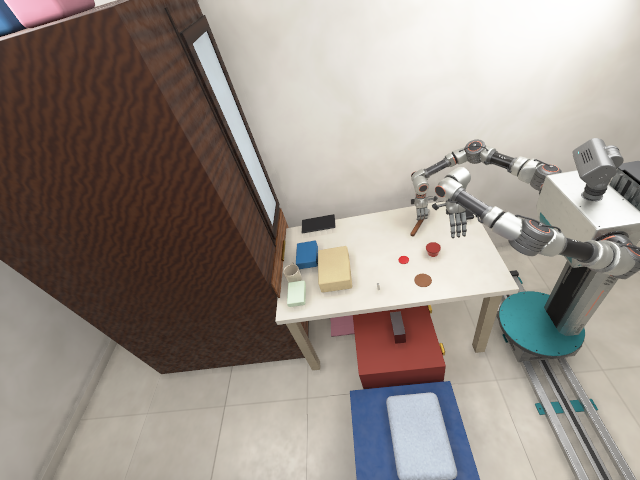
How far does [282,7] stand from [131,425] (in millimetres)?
2796

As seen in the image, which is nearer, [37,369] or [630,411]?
[630,411]

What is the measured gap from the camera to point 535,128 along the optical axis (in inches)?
75.07

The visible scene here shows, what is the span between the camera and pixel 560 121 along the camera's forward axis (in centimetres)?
187.8

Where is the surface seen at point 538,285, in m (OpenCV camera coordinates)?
(1.612, 0.336, 2.318)

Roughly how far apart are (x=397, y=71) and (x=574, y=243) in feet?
3.890

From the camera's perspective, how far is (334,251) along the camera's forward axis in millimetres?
1860

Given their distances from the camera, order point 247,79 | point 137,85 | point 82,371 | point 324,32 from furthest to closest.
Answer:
point 82,371 > point 247,79 > point 324,32 > point 137,85

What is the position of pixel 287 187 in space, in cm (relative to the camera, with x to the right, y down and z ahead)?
(-22.6, -36.5, 218.2)

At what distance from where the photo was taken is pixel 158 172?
47.26 inches

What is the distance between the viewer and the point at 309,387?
85.08 inches

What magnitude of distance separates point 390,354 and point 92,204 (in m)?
1.590

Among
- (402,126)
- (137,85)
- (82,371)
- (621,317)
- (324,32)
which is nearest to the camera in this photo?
(137,85)

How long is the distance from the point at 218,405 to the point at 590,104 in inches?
118.87

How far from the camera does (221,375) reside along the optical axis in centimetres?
236.6

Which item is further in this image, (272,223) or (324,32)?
(272,223)

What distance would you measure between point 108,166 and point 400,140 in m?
1.544

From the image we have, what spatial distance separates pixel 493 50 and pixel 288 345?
2111mm

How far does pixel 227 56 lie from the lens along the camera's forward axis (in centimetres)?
161.1

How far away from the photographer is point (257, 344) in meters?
2.164

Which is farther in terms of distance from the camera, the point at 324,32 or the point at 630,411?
the point at 630,411

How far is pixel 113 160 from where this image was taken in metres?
1.162

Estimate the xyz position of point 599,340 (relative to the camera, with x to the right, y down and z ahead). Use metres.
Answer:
(1.756, 0.631, 1.973)
